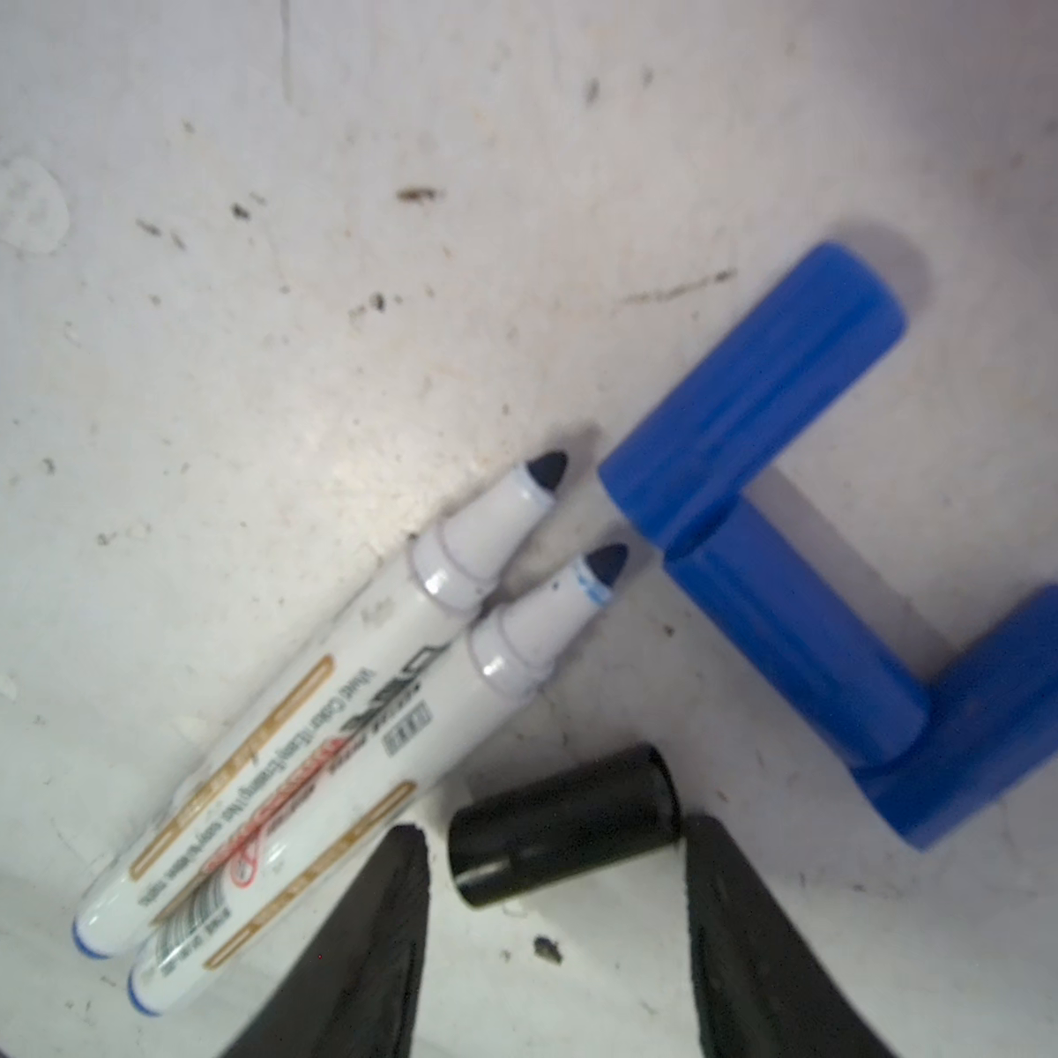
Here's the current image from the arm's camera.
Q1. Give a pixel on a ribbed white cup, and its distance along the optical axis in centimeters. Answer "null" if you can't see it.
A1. null

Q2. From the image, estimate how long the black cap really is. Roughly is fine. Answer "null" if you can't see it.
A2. 4 centimetres

